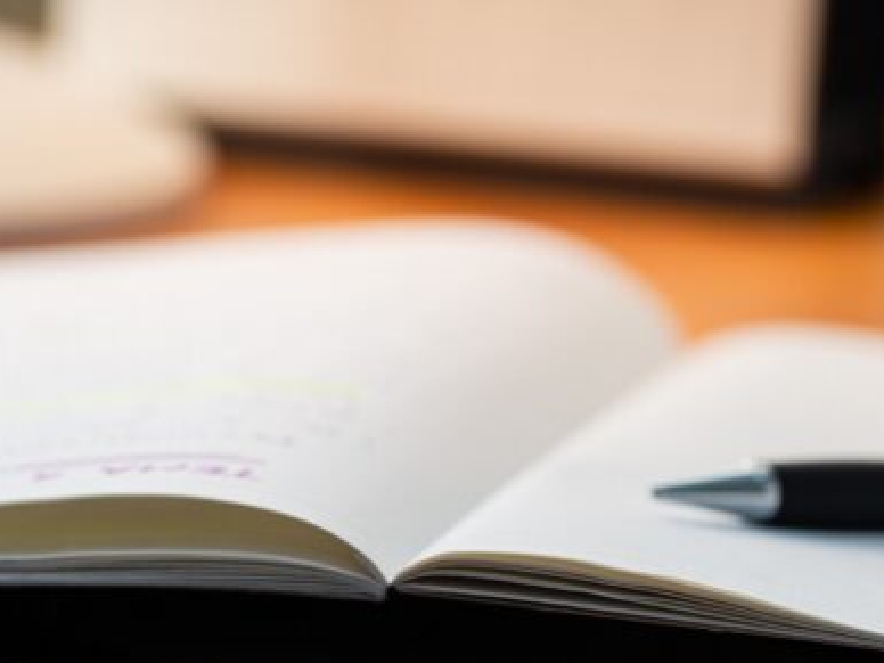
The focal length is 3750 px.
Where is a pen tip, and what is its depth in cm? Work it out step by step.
Position in the image: (727, 493)
Edges: (655, 493), (775, 495)
Size in pixels = √((775 - 655)² + (495 - 493)²) = 120 px
Real size ≈ 1.8 cm
Distance from the camera = focal length × real size / size in pixels = 3750 × 1.8 / 120 = 56.2 cm
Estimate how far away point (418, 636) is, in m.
0.538
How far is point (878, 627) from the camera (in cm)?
49.9
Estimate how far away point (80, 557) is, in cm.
51.5
